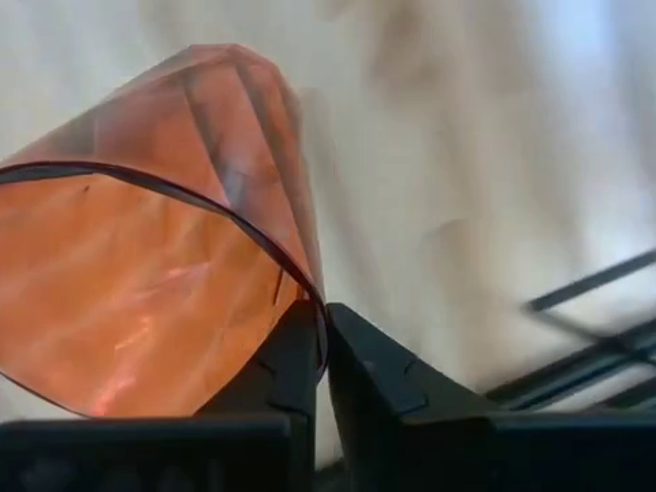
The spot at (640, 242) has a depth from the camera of 40.2 cm.
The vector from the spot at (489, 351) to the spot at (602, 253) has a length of 12.7 cm.
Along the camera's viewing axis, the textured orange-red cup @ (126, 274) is 14.5 cm out.
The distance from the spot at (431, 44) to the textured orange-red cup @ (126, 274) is 29.0 cm.
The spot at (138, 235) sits 14.8 cm from the camera.
